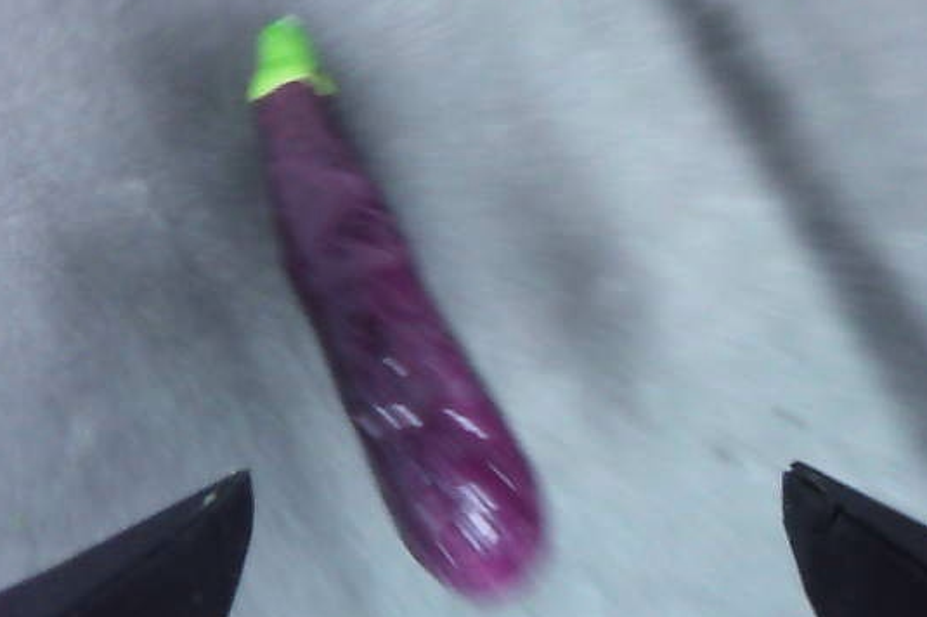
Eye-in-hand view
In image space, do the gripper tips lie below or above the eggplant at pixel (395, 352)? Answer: Below.
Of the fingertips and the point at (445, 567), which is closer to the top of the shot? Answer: The fingertips.
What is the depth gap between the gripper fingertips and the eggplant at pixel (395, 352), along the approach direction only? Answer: Approx. 7.2 cm.
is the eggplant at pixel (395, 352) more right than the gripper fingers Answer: No
